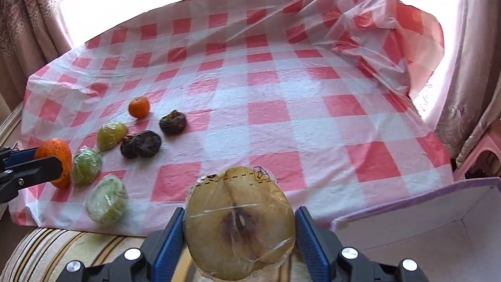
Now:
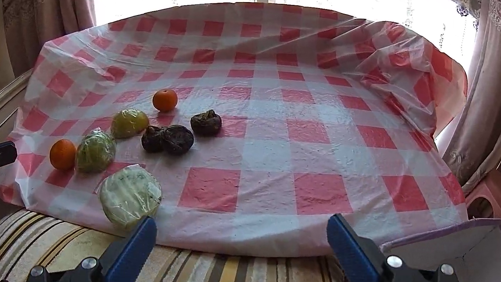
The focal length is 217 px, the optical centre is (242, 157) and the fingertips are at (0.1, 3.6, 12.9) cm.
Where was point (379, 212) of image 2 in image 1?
[338, 185]
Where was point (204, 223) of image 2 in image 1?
[169, 213]
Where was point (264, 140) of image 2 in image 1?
[225, 128]
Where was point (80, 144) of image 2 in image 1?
[72, 163]
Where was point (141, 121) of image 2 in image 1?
[120, 131]
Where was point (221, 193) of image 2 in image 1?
[183, 185]
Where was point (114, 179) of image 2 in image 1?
[96, 189]
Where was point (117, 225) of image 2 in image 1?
[99, 226]
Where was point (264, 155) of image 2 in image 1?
[224, 143]
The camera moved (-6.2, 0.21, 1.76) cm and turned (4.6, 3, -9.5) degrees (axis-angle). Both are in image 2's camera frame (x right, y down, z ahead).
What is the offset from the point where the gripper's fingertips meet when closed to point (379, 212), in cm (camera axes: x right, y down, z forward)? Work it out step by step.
Same point in image 1: (338, 185)
Lens distortion: too large to triangulate
Depth by eye ≈ 18.5 cm
Right of the camera ≈ 14.1 cm
Down from the camera ≈ 5.6 cm
Offset = (right, down, depth) - fingertips = (14.1, 5.6, 18.5) - (0.1, 3.6, 12.9) = (14.0, 2.0, 5.6) cm
Would the fingertips close on that exact spot? no
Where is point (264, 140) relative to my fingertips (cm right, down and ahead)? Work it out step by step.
Same point in image 1: (225, 128)
Lens distortion: small
With the camera's turn undone = (225, 128) rotated by (-4.6, -3, 9.5) degrees = (217, 142)
Parallax in x = 217 - 264 = -47 px
Pixels from centre = 217 - 242 = -25 px
Depth = (focal length × move right - pixels from centre × move ahead) / parallax = (217 × (-6.2) - (-25) × 1.76) / (-47) = (-1345.4 - (-44)) / (-47) = -1301.4 / (-47) = 27.7 cm
Right of the camera = (x - centre x) × depth / focal length = (264 - 242) × 27.7 / 217 = 2.8 cm
Down from the camera = (y - centre y) × depth / focal length = (140 - 157) × 27.7 / 217 = -2.2 cm
Offset = (right, down, depth) - fingertips = (2.8, -2.2, 27.7) - (0.1, 3.6, 12.9) = (2.7, -5.8, 14.8) cm
Would the fingertips close on that exact spot? no
